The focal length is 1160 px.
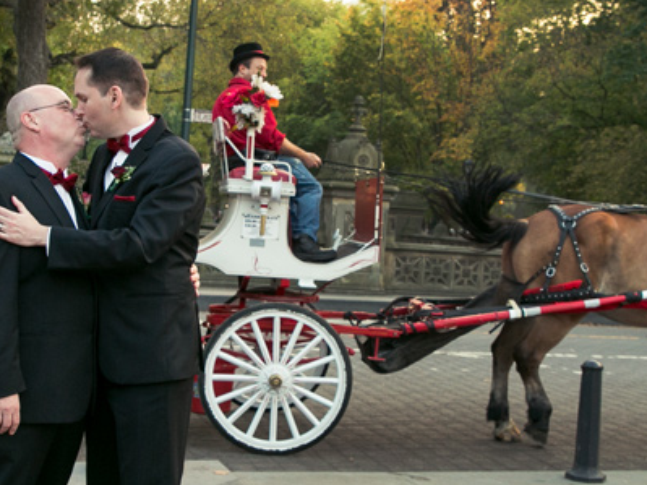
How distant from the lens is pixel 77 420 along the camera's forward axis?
3843 millimetres

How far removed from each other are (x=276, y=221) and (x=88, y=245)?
4.31m

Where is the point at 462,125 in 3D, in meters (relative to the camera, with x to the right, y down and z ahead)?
(5.88, -4.89, 49.51)

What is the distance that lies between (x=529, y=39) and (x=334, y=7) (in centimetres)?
4160

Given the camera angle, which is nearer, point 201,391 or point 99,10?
point 201,391

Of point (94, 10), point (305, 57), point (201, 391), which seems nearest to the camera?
point (201, 391)

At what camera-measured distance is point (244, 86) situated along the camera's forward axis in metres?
7.84

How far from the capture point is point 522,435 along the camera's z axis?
8781 mm

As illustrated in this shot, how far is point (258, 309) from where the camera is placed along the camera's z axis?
24.8ft

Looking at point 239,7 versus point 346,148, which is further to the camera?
point 239,7

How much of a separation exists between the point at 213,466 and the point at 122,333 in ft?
8.94

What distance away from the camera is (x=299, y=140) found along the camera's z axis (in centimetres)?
5785

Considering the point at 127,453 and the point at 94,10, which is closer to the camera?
the point at 127,453

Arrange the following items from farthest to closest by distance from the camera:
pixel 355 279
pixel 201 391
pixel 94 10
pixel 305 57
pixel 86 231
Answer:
pixel 305 57
pixel 94 10
pixel 355 279
pixel 201 391
pixel 86 231

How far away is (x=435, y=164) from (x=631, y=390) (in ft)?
134

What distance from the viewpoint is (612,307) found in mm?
8465

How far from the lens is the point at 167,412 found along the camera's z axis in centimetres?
391

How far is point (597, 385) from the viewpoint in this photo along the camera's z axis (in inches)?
284

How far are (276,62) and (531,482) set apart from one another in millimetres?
45630

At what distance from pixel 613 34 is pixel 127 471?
29.8 meters

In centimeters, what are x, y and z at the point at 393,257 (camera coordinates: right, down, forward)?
(141, 30, 2368)

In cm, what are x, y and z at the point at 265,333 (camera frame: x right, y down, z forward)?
(-39, 61, 773)

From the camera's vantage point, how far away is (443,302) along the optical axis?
347 inches
